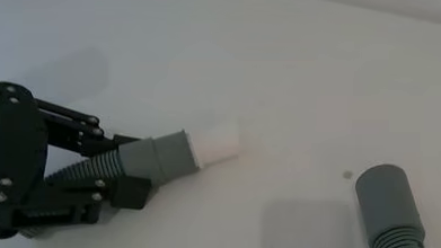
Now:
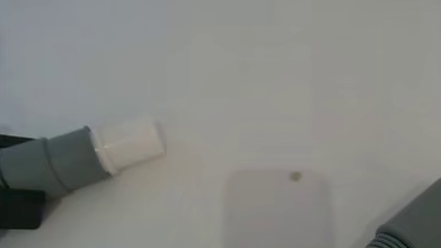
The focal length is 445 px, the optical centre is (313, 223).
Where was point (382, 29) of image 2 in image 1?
[421, 57]
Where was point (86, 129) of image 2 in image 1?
[183, 131]
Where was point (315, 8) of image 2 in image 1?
[364, 38]
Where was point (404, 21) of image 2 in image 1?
[440, 50]
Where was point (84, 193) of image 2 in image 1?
[177, 183]
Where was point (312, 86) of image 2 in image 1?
[361, 103]
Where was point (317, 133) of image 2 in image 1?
[365, 141]
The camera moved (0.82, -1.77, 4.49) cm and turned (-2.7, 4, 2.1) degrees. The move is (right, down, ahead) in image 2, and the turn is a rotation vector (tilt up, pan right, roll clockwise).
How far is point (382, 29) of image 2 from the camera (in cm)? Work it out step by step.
Same point in image 1: (421, 57)
Lens distortion: small
Without the rotation = (421, 57) rotated by (2.7, -4, -2.1) degrees = (384, 32)
Disparity in y = 32 − 29 = 3 px, too small to triangulate
Estimated depth ≈ 25.3 cm
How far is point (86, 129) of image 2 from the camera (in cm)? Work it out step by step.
Same point in image 1: (183, 131)
Lens distortion: small
Without the rotation = (183, 131) rotated by (2.7, -4, -2.1) degrees = (143, 112)
Disparity in x = 143 − 86 = 57 px
Pixels from centre = 143 − 313 = -170 px
Depth = (focal length × move right − pixels from centre × move ahead) / disparity = (445 × 0.82 − (-170) × 4.49) / 57 = (364.9 − (-763.3)) / 57 = 1128.2 / 57 = 19.8 cm
